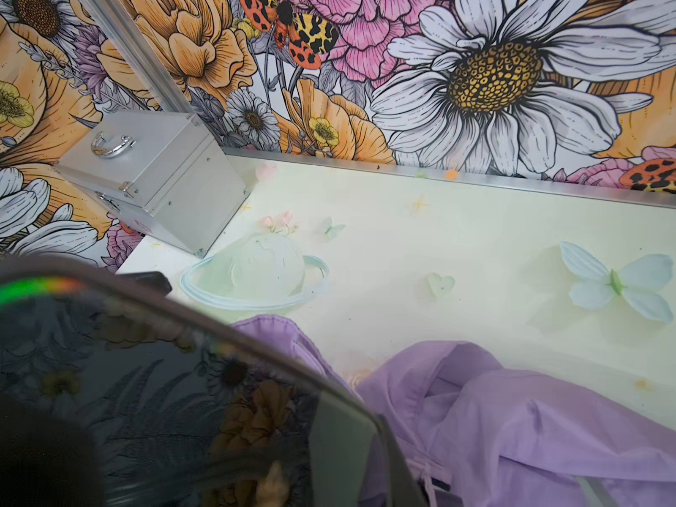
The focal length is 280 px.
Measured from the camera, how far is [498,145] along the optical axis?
0.423 metres

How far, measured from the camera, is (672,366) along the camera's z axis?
27.0 centimetres

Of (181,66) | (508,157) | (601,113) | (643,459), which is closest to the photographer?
(643,459)

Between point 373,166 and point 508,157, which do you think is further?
point 373,166

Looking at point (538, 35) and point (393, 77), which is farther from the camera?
point (393, 77)

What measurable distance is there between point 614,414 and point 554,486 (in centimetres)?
7.1

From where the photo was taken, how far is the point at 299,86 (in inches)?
19.28

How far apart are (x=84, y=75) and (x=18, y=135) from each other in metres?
0.143

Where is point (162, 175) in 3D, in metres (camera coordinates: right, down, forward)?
(-0.257, -0.105, 0.423)

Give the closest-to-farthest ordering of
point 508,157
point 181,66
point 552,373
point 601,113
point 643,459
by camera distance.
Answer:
point 643,459
point 552,373
point 601,113
point 508,157
point 181,66

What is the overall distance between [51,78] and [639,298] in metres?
0.880

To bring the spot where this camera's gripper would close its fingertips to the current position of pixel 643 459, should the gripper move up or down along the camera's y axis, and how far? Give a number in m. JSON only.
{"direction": "down", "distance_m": 0.083}

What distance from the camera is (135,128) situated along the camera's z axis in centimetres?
47.9

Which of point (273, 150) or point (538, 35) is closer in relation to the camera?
point (538, 35)

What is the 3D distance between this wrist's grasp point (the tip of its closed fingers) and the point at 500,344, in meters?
0.296

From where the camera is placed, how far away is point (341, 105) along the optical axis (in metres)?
0.484

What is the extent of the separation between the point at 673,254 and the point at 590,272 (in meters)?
0.088

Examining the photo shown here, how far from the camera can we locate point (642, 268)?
1.050 feet

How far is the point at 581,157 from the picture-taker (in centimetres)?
38.5

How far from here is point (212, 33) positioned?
0.483 metres

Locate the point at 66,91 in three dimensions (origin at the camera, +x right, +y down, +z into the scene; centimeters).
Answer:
(-46.3, -25.7, 50.2)

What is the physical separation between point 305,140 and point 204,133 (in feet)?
0.646

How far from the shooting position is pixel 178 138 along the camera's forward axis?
0.432 metres

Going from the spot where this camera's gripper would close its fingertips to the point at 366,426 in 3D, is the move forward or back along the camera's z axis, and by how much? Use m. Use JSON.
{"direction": "back", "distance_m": 0.019}

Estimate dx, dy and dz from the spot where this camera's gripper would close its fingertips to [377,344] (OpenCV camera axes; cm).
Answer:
(4.8, 5.5, 26.4)

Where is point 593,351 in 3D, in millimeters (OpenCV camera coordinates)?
(272, 97, 293)

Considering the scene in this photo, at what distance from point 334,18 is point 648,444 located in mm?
508
